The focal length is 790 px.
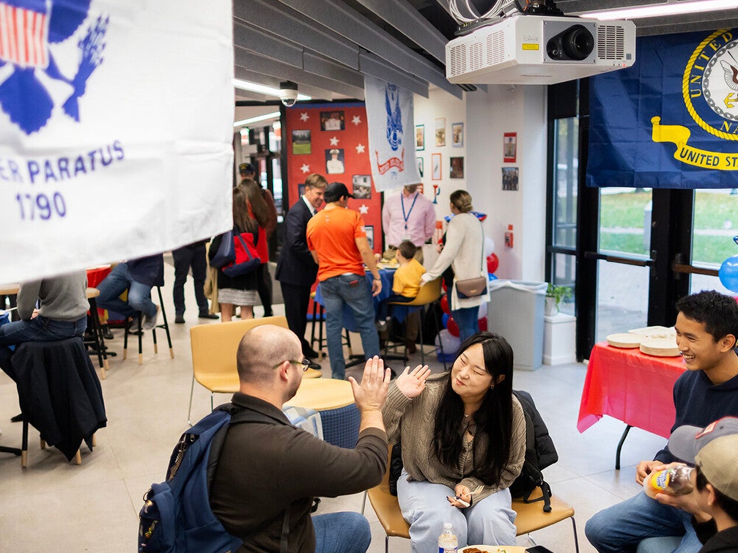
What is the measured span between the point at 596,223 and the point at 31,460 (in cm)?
514

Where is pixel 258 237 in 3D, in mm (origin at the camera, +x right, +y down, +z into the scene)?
(-1042, -363, 7428)

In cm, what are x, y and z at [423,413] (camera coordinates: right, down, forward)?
(23, 56, 321)

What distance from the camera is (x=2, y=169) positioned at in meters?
0.91

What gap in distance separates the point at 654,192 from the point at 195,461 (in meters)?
5.33

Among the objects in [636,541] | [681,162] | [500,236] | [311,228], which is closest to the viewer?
[636,541]

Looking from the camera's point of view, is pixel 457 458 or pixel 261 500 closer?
pixel 261 500

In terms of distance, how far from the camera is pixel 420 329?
24.9 feet

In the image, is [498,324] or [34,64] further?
[498,324]

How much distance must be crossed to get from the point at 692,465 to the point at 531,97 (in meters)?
5.59

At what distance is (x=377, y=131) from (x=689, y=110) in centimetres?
258

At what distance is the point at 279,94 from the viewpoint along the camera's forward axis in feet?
28.7

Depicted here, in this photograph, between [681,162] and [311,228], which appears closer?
[681,162]

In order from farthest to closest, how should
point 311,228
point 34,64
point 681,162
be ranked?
point 311,228
point 681,162
point 34,64

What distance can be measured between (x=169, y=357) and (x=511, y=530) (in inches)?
227

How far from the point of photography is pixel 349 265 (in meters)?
6.56

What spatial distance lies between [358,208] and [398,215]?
4.79 ft

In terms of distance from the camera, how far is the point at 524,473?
10.9ft

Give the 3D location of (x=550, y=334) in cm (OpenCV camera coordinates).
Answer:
(171, 55, 739)

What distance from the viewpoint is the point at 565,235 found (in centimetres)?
775

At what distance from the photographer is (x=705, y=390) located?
315 cm

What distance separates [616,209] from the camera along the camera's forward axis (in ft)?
23.3

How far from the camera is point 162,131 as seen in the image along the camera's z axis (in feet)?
3.98
